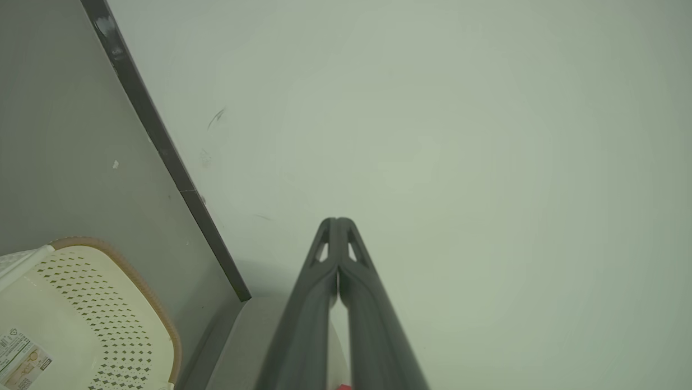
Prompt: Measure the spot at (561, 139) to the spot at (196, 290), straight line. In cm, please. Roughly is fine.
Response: Straight line: 87 centimetres.

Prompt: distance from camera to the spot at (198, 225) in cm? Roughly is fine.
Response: Estimated at 71 centimetres.

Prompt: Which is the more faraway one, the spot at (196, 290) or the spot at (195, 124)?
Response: Probably the spot at (196, 290).

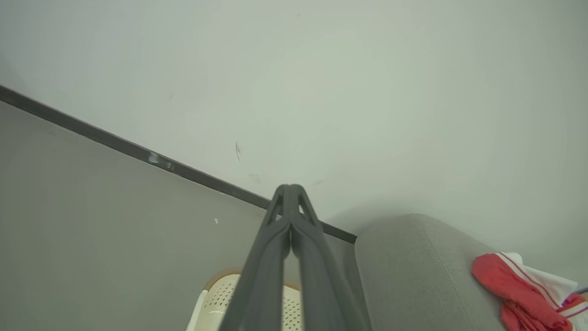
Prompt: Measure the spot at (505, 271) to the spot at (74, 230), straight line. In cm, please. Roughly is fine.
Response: Straight line: 90 centimetres.

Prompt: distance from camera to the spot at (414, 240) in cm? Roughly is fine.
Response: Estimated at 55 centimetres.

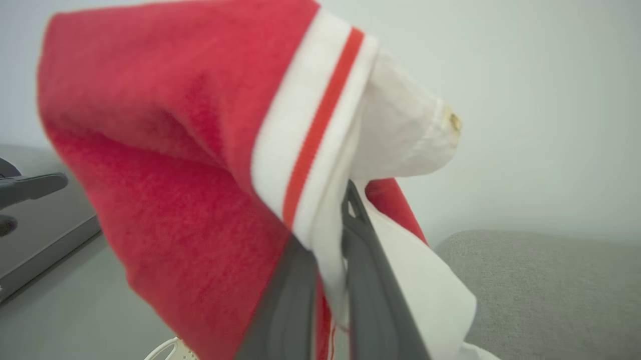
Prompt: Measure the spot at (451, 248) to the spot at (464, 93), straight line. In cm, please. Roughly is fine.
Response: Straight line: 24 centimetres.

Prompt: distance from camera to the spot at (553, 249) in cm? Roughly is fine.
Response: Estimated at 33 centimetres.

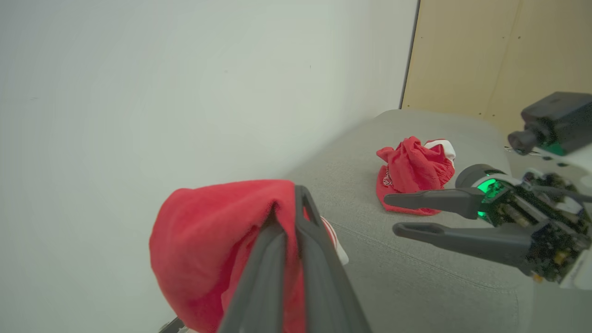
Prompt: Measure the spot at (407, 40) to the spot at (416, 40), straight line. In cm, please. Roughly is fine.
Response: Straight line: 12 centimetres.

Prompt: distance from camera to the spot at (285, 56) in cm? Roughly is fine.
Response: Estimated at 61 centimetres.

